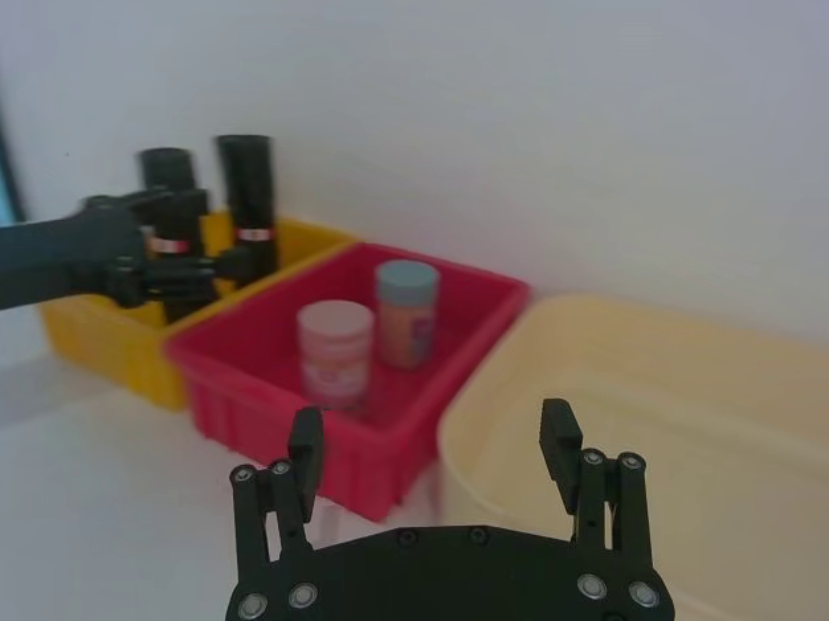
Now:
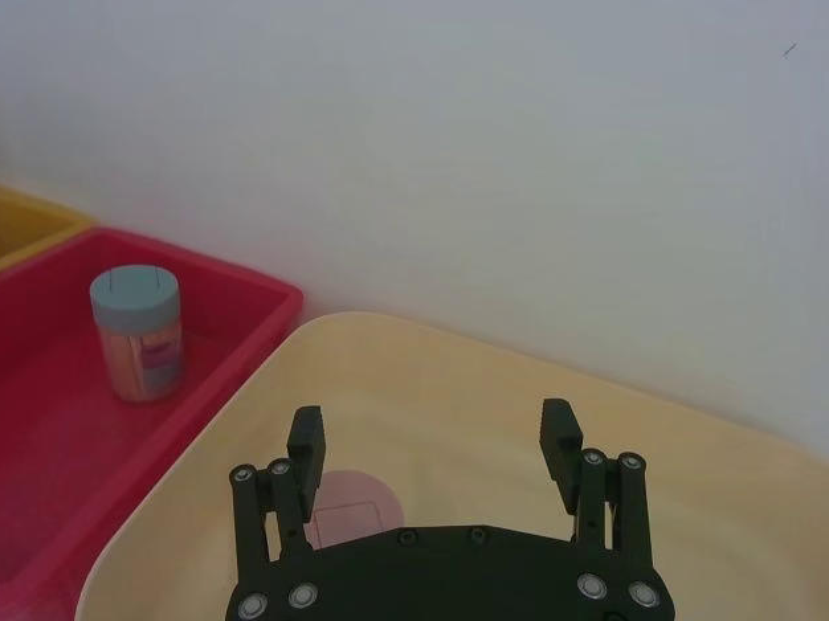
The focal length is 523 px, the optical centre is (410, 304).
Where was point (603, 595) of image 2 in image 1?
on the gripper
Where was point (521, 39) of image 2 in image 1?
[735, 54]
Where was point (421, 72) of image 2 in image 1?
[643, 92]
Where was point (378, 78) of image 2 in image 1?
[604, 102]
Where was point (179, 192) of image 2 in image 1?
[427, 211]
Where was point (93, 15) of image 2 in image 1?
[379, 84]
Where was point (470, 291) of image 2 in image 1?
[683, 277]
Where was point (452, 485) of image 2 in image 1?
[675, 446]
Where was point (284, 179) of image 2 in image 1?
[516, 192]
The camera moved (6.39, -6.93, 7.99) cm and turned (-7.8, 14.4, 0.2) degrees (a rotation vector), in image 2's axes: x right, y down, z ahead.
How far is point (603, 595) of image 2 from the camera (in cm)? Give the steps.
Same point in image 1: it moves with the camera, so can't triangulate
Depth by eye ≈ 9.7 cm
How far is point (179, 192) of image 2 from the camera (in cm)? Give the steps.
Same point in image 1: (427, 211)
Lens distortion: small
Corrected for the turn = (427, 211) rotated by (7.8, -14.4, -0.2) degrees = (291, 132)
Shift in x = 291 - 179 = 112 px
Pixels from centre = 291 - 410 = -119 px
Depth = (focal length · move right - pixels from centre · move ahead) / shift = (523 · 6.39 - (-119) · 7.99) / 112 = (3341.97 - (-950.81)) / 112 = 4292.78 / 112 = 38.3 cm
